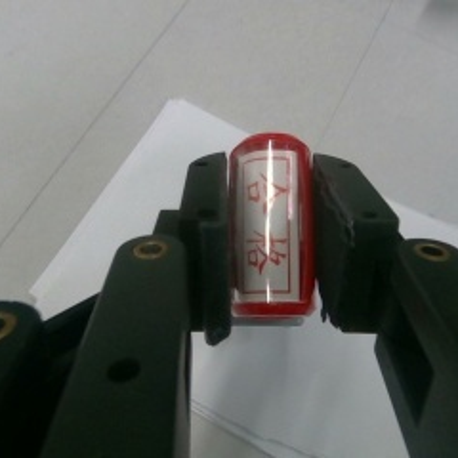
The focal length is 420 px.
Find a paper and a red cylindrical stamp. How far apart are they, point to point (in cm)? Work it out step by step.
Paper: pixel (289, 386), depth ≈ 14.8 cm
Red cylindrical stamp: pixel (270, 159), depth ≈ 10.8 cm
Offset across the image ≈ 7.5 cm
Depth offset = 14.8 − 10.8 = 4.0 cm
Distance = √(offset across the image² + depth offset²) = √(7.5² + 4.0²) = 8.5 cm
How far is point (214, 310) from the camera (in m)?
0.090
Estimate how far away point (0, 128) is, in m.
0.176
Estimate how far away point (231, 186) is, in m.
0.111
